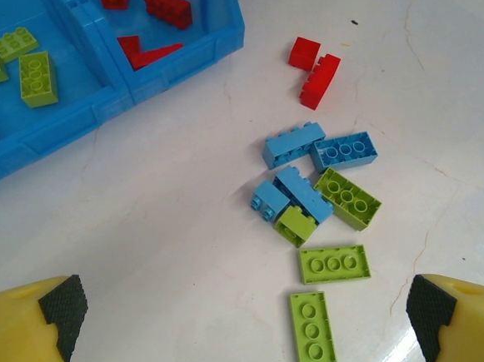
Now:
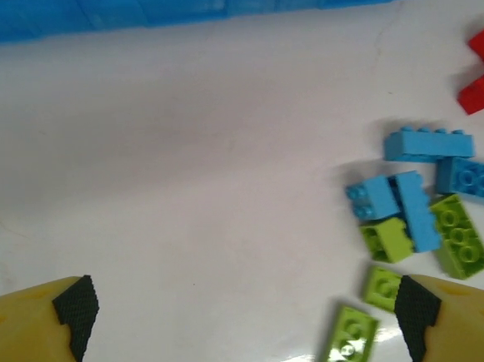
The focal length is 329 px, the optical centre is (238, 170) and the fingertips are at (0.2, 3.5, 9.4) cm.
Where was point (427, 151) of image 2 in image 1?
[290, 147]
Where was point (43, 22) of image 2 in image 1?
out of view
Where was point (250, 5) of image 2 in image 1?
[112, 109]
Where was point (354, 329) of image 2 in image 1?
[308, 309]
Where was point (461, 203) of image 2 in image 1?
[336, 172]
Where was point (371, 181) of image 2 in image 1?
[259, 188]
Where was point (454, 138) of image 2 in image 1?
[307, 129]
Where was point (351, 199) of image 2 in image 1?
[257, 210]
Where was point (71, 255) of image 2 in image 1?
out of view
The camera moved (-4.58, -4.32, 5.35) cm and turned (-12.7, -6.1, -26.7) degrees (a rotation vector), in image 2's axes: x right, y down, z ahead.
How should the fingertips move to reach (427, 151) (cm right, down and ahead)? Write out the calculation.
Same point in image 1: (290, 147)
Lens distortion: small
Without the rotation = (290, 147) rotated by (12.7, 6.1, 26.7) degrees = (350, 109)
Shift in x = 350 - 427 = -77 px
Pixels from centre = 350 - 238 = 112 px
Depth = (focal length * move right - pixels from centre * move ahead) / shift = (329 * (-4.58) - 112 * 5.35) / (-77) = (-1506.82 - 599.2) / (-77) = -2106.02 / (-77) = 27.4 cm
Right of the camera ~ 15.9 cm
Down from the camera ~ -1.6 cm
From the fingertips = (right, down, depth) - fingertips = (15.9, -1.6, 27.4) - (0.2, 3.5, 9.4) = (15.7, -5.1, 18.0) cm
Between the fingers? no
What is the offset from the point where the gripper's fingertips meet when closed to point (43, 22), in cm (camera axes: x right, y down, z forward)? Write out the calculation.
Same point in image 1: out of view, so can't triangulate
Depth by eye ~ 24.4 cm
Right of the camera ~ -14.7 cm
Down from the camera ~ -11.2 cm
From the fingertips = (right, down, depth) - fingertips = (-14.7, -11.2, 24.4) - (0.2, 3.5, 9.4) = (-14.9, -14.7, 15.0) cm
Between the fingers? no
